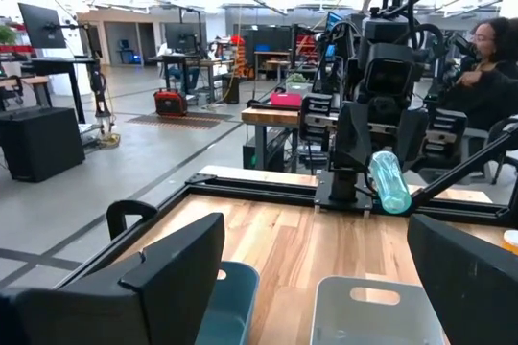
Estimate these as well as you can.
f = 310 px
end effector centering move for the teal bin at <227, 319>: left: 10 cm, down: 26 cm
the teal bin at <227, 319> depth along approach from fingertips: 22 cm
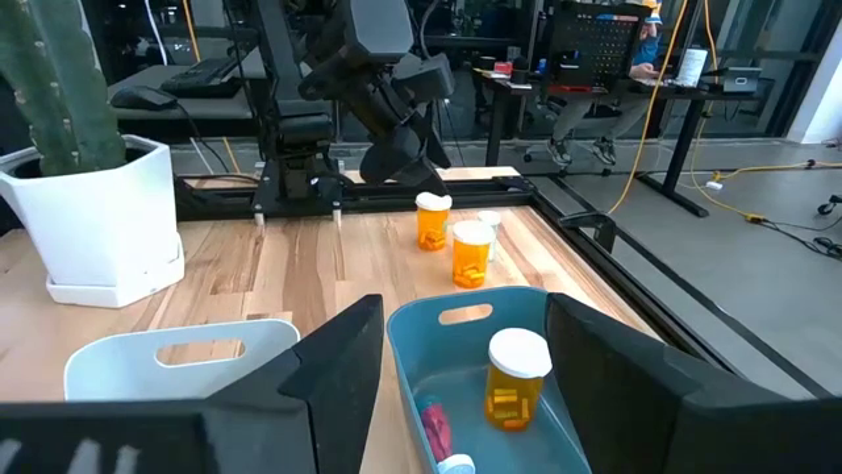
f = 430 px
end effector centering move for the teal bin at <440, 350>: left: 0 cm, down: 16 cm
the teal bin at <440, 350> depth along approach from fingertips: 20 cm
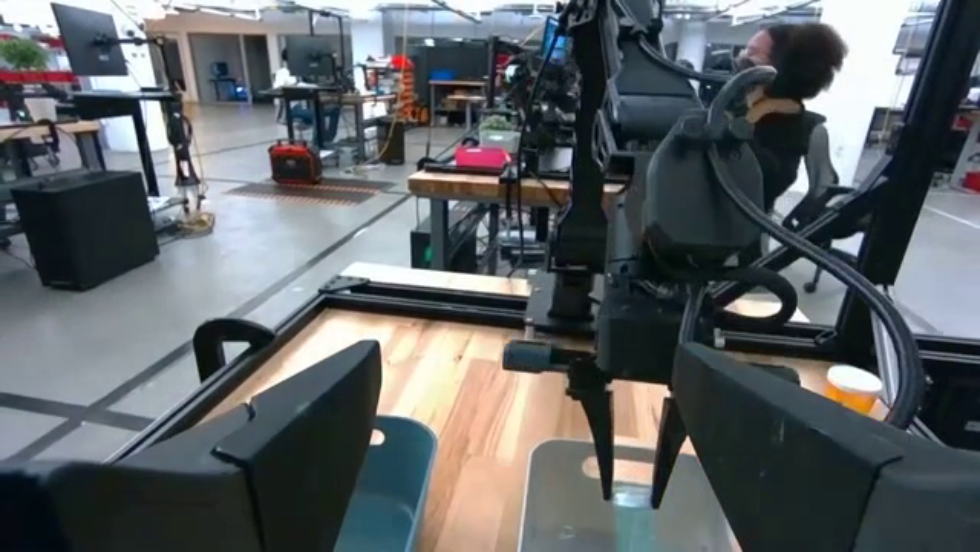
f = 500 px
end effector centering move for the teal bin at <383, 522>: left: 10 cm, down: 26 cm
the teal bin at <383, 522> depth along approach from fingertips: 21 cm
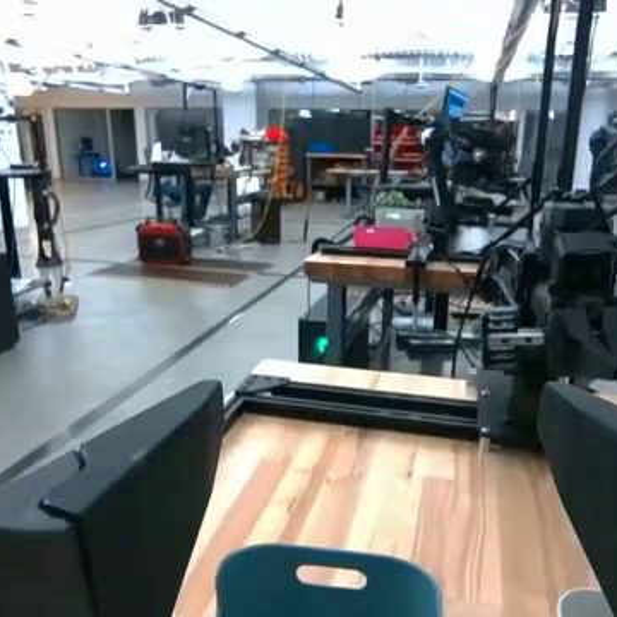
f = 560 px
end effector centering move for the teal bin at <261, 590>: left: 7 cm, down: 25 cm
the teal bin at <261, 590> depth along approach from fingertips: 19 cm
